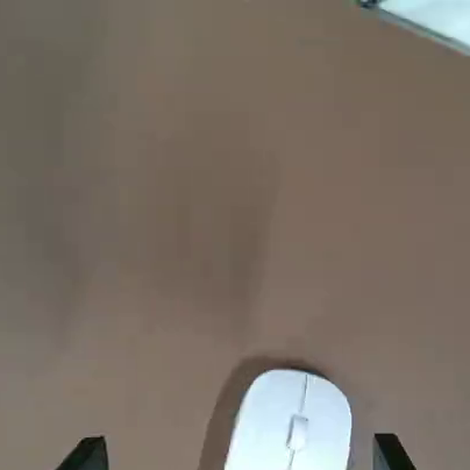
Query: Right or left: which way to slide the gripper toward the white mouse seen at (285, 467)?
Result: Right
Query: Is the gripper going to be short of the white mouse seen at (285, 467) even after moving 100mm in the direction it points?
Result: No
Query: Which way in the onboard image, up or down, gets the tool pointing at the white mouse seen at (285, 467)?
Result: Down
